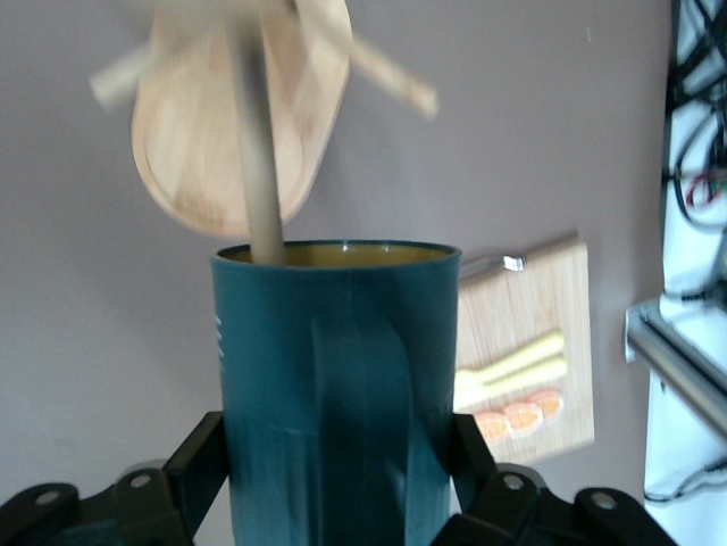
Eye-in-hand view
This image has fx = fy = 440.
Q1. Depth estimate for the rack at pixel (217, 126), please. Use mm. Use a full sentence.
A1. The rack at pixel (217, 126) is at a depth of 330 millimeters.

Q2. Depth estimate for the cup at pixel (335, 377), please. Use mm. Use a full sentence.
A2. The cup at pixel (335, 377) is at a depth of 102 millimeters.

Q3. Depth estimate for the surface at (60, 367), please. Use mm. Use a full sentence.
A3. The surface at (60, 367) is at a depth of 433 millimeters.

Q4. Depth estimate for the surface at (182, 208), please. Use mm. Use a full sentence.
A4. The surface at (182, 208) is at a depth of 358 millimeters.

